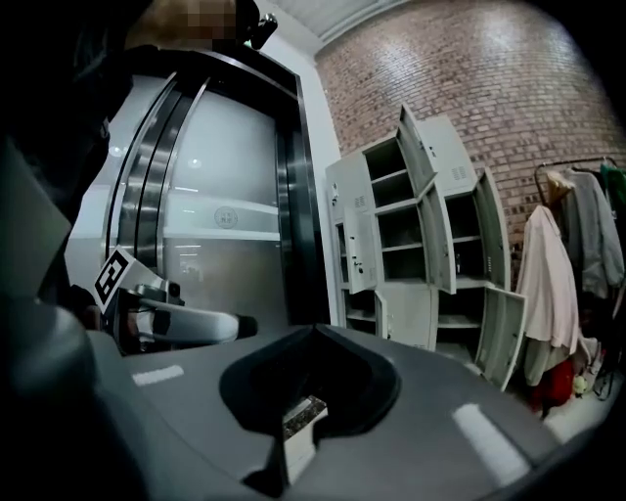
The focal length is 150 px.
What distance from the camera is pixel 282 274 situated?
98.2 cm

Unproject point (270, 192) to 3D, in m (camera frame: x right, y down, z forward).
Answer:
(-0.309, -0.408, 0.990)

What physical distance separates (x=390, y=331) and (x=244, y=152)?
59.03 inches

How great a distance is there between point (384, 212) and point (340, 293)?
607 millimetres

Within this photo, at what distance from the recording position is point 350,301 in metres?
1.057

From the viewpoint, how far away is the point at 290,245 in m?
1.068

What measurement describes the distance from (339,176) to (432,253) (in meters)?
0.776

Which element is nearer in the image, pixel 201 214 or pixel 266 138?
pixel 201 214

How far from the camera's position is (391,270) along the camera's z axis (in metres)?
1.044

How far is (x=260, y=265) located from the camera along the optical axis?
34.45 inches

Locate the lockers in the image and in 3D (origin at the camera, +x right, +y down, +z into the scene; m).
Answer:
(420, 245), at (0.581, -0.024, 0.707)

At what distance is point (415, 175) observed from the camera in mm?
635

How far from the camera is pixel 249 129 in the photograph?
2.938 feet

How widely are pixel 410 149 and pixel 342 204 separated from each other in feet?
1.747

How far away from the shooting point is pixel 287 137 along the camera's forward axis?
1.108 m

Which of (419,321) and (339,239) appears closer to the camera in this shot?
(419,321)

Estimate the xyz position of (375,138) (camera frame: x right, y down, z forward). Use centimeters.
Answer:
(60.3, -109.6, 119.4)

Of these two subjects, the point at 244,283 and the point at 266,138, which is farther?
the point at 266,138
